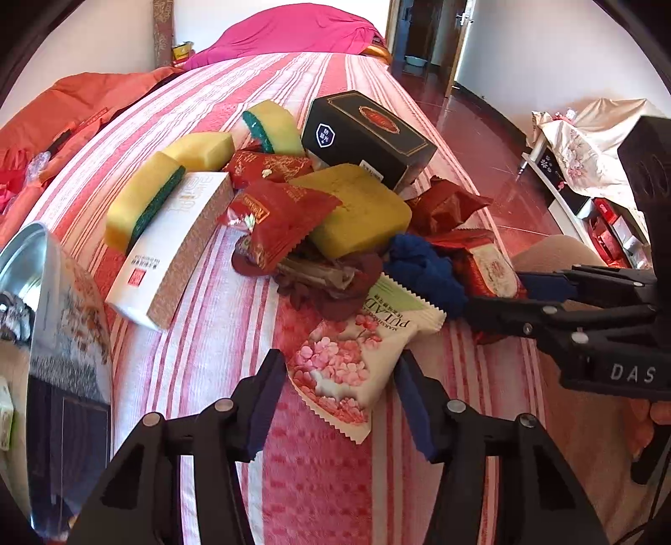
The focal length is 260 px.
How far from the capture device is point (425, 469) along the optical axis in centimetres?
10.1

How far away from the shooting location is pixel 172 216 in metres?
0.142

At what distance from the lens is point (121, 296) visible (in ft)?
0.359

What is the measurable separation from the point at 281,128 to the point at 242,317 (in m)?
0.145

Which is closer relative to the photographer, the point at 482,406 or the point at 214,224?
the point at 482,406

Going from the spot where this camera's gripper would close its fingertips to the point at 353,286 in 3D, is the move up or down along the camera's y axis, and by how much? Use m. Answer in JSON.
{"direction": "up", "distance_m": 0.036}

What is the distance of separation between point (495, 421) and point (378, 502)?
0.233 ft

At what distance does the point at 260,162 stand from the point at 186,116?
312 millimetres

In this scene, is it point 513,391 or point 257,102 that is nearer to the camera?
point 513,391

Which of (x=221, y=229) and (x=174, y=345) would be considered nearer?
(x=174, y=345)

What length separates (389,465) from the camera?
0.102m

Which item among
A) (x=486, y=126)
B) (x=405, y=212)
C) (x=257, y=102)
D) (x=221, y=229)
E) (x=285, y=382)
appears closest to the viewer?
(x=285, y=382)

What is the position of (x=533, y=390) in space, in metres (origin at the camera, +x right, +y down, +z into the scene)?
(0.127, 0.065, 0.122)

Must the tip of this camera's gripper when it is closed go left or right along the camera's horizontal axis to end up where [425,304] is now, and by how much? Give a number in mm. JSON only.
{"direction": "right", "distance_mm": 43}

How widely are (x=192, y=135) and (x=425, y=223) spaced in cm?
23.4

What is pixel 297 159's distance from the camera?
0.175 m

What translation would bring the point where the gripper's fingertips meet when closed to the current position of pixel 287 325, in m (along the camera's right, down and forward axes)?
(-0.027, -0.015, 0.007)

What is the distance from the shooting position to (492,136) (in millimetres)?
1580

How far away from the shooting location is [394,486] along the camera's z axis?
96 mm

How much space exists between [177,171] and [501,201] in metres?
1.366

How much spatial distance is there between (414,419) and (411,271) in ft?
0.246

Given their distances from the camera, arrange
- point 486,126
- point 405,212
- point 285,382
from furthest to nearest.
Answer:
point 486,126
point 405,212
point 285,382

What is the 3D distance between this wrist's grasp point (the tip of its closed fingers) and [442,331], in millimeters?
63

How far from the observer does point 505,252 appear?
0.588ft

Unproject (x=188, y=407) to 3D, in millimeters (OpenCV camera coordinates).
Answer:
(-78, 62, 108)

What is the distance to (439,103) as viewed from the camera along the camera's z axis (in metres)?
1.888

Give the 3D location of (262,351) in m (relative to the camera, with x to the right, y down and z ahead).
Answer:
(-0.039, 0.032, 0.129)
